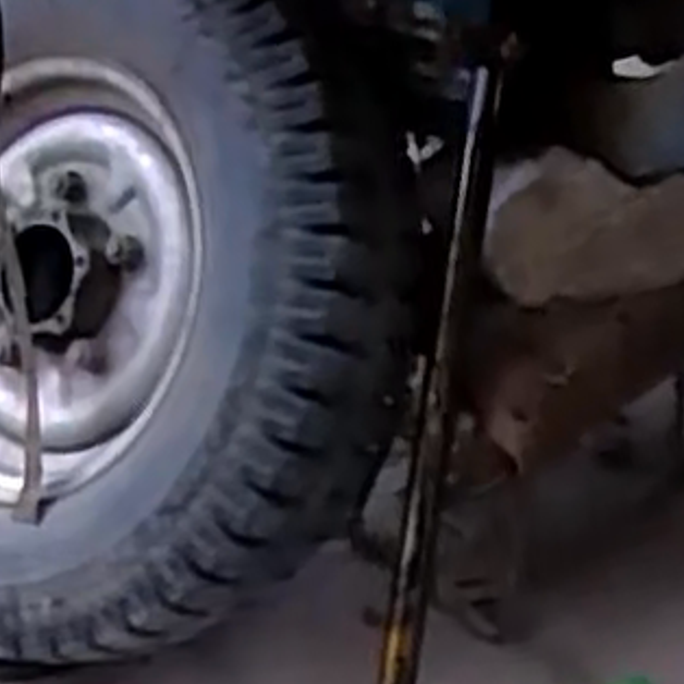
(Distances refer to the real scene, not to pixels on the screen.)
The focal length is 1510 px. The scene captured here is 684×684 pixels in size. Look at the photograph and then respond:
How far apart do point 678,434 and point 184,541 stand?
1.564ft

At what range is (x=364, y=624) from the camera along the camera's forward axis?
1.193m

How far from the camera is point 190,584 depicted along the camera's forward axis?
1017 mm

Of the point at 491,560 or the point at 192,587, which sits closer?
the point at 192,587

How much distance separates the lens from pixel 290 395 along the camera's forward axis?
97.8cm

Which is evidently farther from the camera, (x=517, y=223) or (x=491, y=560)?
(x=491, y=560)

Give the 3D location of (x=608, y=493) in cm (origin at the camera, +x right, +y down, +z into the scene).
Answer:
(23.0, 13.1, 129.0)

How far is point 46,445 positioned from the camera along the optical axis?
1138mm

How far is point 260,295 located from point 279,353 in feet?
0.135

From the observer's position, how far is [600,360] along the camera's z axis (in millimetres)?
1118

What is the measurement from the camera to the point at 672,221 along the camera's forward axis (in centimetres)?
110.4

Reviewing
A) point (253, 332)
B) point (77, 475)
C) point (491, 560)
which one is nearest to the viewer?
point (253, 332)

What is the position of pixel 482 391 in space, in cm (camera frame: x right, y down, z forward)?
(9.7, 3.4, 103.4)

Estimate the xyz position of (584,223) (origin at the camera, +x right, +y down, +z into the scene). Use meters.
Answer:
(0.175, -0.086, 1.076)

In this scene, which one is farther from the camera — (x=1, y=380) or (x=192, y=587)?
(x=1, y=380)

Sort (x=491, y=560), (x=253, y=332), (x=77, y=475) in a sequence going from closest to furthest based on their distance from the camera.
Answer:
1. (x=253, y=332)
2. (x=77, y=475)
3. (x=491, y=560)

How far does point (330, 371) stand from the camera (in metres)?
0.971

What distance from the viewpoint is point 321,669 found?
116.9cm

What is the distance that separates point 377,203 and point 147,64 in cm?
21.3

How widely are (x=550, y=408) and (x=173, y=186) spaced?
0.324 m

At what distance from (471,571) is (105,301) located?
37.9 cm

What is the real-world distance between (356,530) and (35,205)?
0.387 meters

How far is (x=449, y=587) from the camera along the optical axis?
1224 mm
